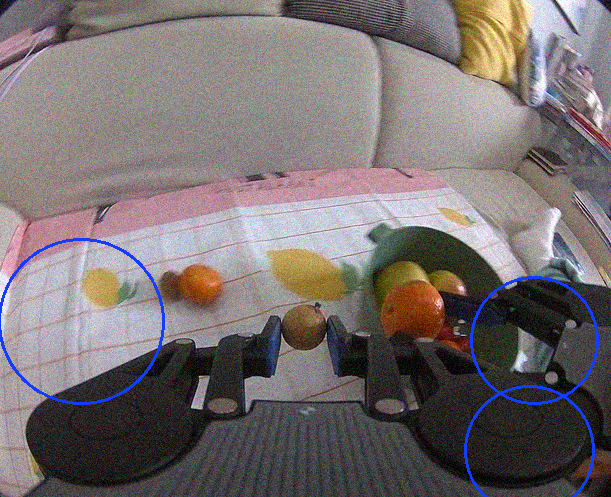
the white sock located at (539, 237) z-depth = 0.49 m.
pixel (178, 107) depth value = 0.38 m.
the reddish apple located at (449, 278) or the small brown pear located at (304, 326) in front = The small brown pear.
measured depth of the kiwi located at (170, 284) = 0.28 m.
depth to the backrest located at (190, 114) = 0.40 m.
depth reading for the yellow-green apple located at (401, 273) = 0.29 m.
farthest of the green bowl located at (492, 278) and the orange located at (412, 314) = The green bowl.
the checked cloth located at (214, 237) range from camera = 0.36 m.
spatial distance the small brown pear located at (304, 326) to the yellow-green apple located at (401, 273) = 0.18 m.
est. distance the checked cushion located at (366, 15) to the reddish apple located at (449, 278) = 0.55 m.
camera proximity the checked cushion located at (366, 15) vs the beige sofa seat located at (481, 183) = The checked cushion.
